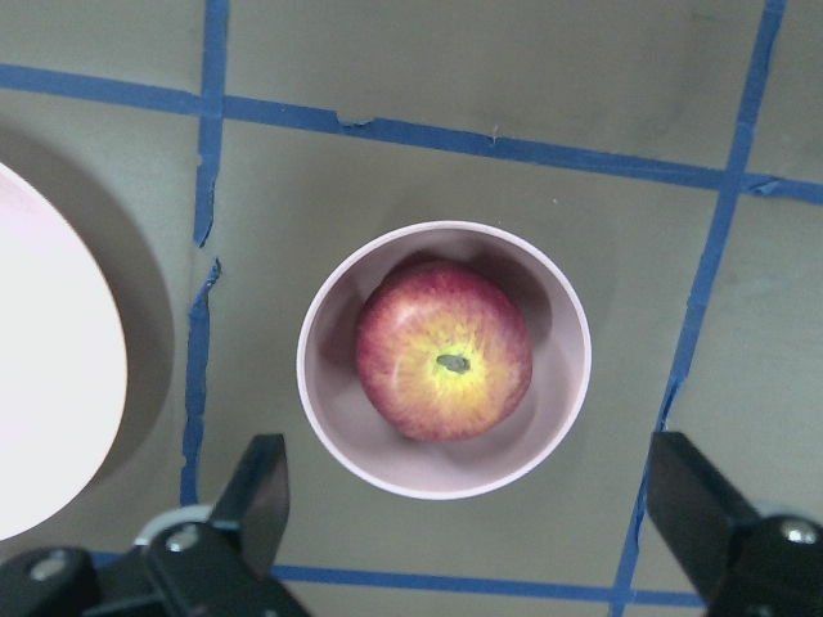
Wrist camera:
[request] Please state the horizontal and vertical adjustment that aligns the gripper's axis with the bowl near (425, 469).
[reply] Shift it 12 mm to the left and 55 mm down.
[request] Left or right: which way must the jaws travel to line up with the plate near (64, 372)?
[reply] Easy: left.
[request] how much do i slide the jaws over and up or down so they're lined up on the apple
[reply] 5 mm to the left and 9 mm up.
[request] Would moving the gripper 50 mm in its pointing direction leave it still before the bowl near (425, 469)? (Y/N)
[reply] Y
